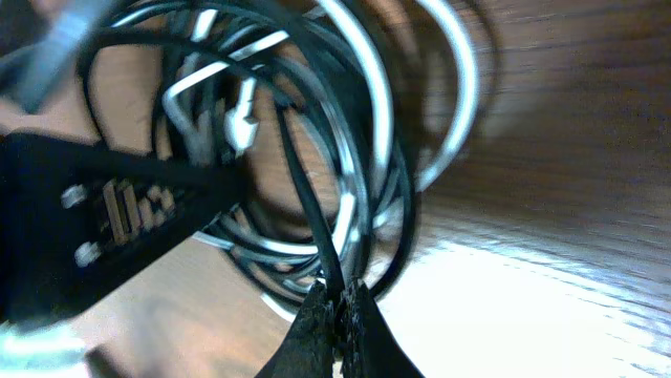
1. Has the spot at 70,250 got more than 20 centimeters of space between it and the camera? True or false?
false
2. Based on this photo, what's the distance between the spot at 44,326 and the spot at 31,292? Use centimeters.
approx. 1.2 centimeters
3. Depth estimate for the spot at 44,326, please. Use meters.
approx. 0.108 meters
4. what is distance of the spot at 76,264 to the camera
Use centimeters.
approx. 11.3 centimeters
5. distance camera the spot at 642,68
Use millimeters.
approx. 71 millimeters
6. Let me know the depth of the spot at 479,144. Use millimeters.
approx. 95 millimeters
